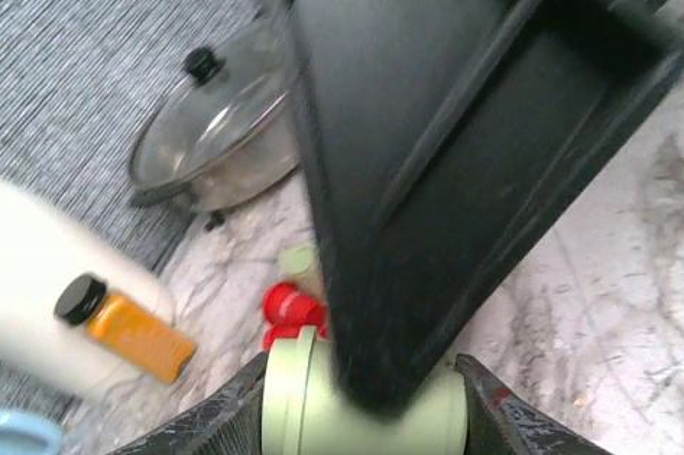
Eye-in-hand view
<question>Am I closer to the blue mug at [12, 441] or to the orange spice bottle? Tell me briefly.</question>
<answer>It's the orange spice bottle that's closer.</answer>
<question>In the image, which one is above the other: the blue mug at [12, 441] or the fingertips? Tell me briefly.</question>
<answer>In the image, the fingertips are above the blue mug at [12, 441].</answer>
